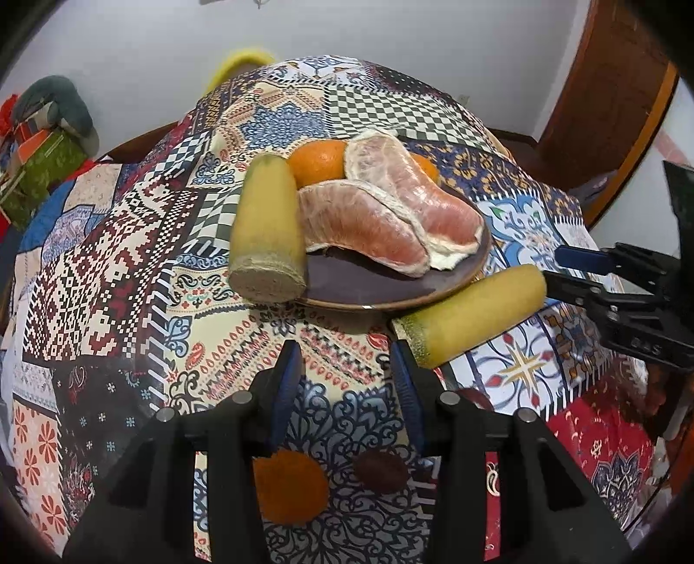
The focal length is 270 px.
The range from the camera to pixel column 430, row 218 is 16.2 cm.
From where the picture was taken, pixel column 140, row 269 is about 15.3 cm away.
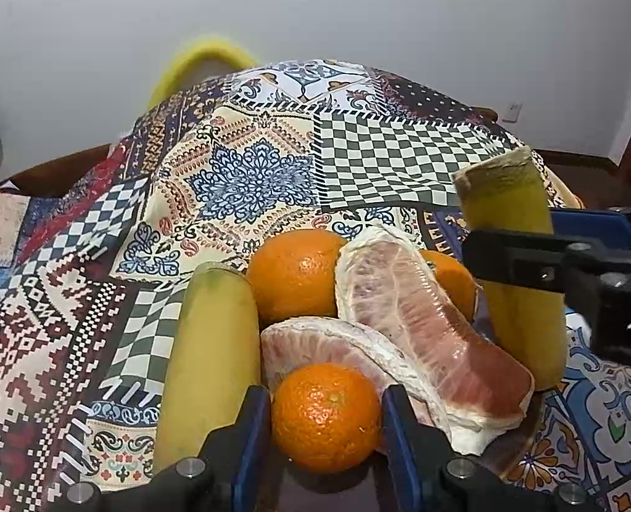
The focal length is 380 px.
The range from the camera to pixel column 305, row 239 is 20.3 cm.
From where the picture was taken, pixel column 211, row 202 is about 33.2 cm away.
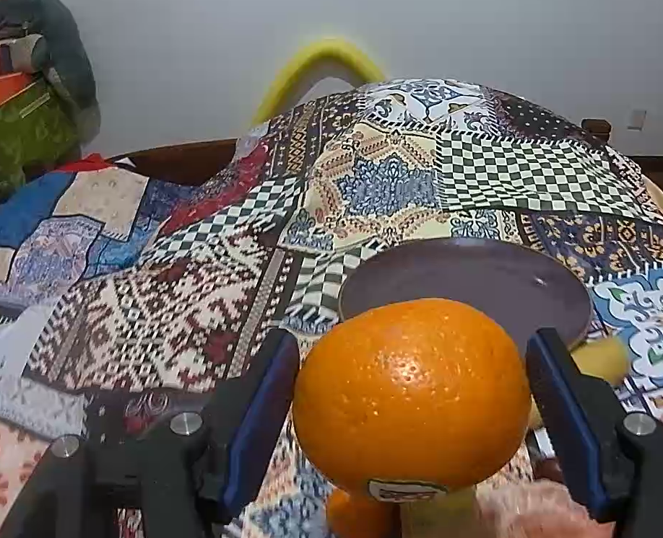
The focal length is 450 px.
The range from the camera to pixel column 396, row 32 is 129.1 cm.
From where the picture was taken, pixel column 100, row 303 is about 35.7 cm away.
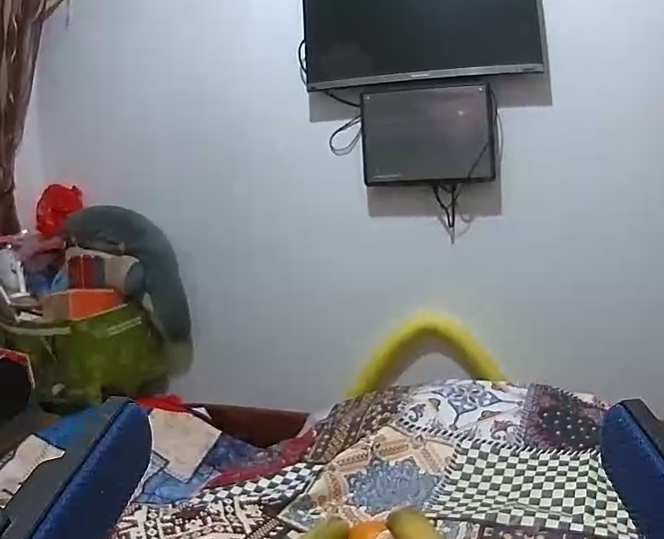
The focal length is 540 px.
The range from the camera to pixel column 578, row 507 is 57.1 cm.
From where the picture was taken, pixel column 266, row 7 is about 168.6 cm away.
